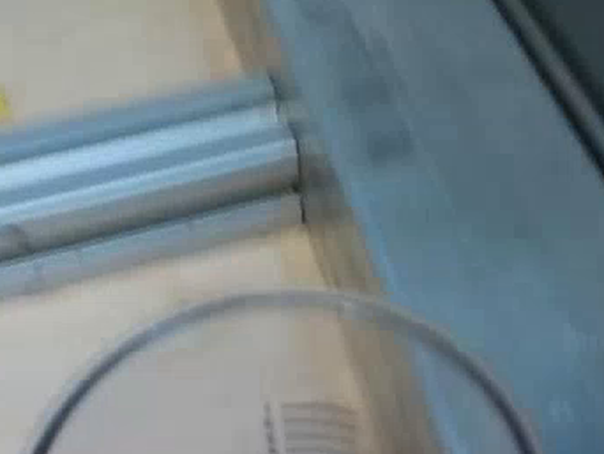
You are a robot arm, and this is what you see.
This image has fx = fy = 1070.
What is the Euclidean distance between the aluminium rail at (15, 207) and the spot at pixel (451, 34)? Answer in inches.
I'd say 4.1 inches.
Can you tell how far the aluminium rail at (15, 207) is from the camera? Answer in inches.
It's about 9.6 inches away.
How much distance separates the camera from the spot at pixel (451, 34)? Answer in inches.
Looks like 9.6 inches.
